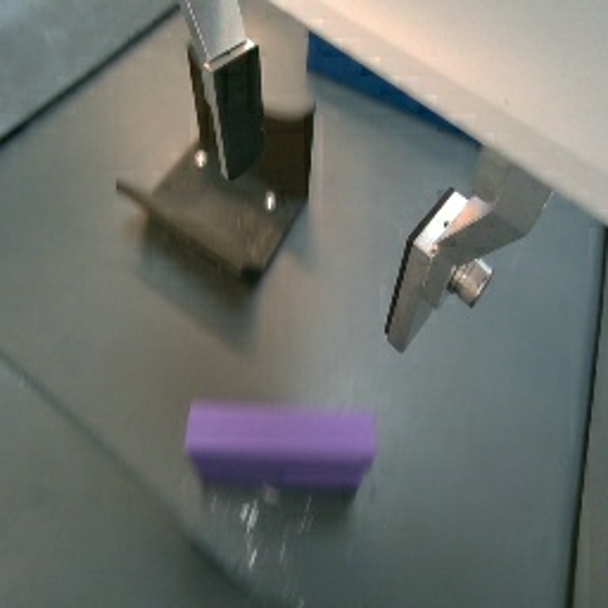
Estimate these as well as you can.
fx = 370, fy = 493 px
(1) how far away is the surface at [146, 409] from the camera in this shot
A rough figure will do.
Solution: 25 centimeters
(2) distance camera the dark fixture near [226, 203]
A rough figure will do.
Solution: 33 centimeters
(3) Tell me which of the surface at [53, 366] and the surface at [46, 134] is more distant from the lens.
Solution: the surface at [46, 134]
